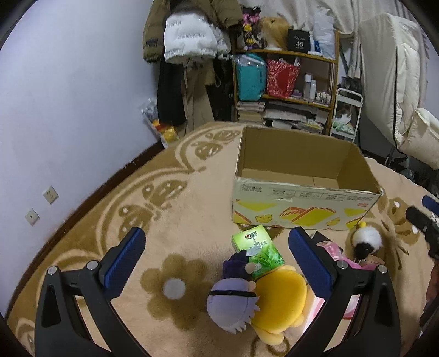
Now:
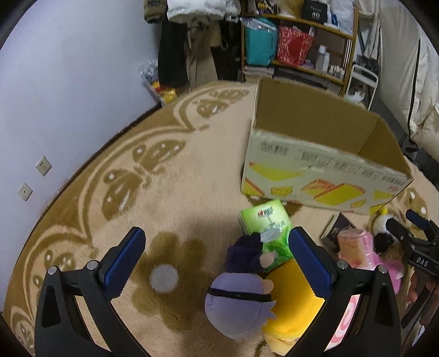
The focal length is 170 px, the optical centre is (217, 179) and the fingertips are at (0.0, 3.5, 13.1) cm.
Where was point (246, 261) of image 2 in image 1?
[235, 269]
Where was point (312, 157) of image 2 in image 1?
[281, 191]
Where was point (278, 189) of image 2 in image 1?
[261, 217]
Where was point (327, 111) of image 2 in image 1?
[303, 147]
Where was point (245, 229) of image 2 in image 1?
[236, 248]
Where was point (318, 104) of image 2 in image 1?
[294, 143]
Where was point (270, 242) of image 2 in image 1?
[254, 257]
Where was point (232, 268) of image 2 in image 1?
[225, 276]
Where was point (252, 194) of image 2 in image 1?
[242, 222]
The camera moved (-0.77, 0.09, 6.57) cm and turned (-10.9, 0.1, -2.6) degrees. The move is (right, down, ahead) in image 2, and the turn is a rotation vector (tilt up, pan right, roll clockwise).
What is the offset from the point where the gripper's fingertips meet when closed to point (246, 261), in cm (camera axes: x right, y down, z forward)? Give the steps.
Match in image 1: (235, 269)
Lens distortion: too large to triangulate
Estimated depth ~ 13.8 cm
Right of the camera ~ 2.6 cm
Down from the camera ~ 7.3 cm
Offset = (right, down, depth) - fingertips = (2.6, 7.3, 13.8) - (0.0, 3.5, 13.1) = (2.6, 3.8, 0.7) cm
Between the fingers? no
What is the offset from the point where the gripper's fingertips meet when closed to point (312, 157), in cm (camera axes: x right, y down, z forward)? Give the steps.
Match in image 1: (281, 191)
Lens distortion: too large to triangulate
Estimated depth ~ 14.0 cm
Right of the camera ~ 8.9 cm
Down from the camera ~ -2.1 cm
Offset = (right, down, depth) - fingertips = (8.9, -2.1, 14.0) - (0.0, 3.5, 13.1) = (8.9, -5.6, 0.9) cm
Between the fingers? no
